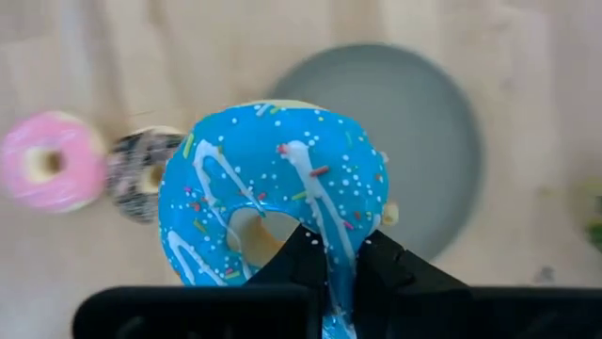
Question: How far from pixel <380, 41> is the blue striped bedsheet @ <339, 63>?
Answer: Not visible

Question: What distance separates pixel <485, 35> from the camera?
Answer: Approximately 0.269 meters

